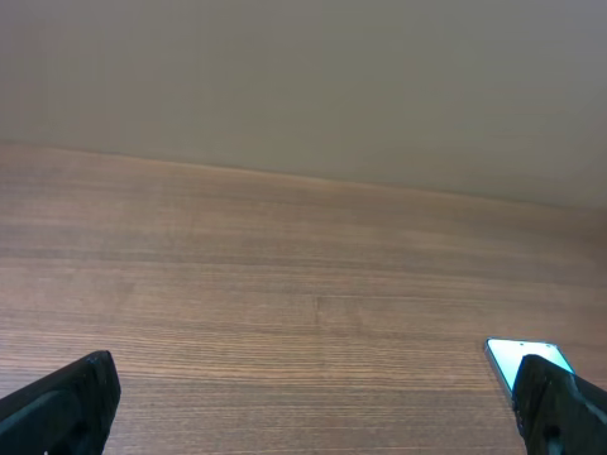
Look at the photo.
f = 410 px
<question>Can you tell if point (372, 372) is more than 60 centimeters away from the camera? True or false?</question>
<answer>false</answer>
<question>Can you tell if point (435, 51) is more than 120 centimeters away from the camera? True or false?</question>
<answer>false</answer>
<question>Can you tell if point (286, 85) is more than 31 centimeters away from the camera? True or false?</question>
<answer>true</answer>
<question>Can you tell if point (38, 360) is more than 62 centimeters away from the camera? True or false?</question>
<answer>false</answer>
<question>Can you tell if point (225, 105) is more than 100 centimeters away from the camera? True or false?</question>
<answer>false</answer>
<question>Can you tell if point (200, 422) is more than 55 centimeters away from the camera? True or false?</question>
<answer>false</answer>
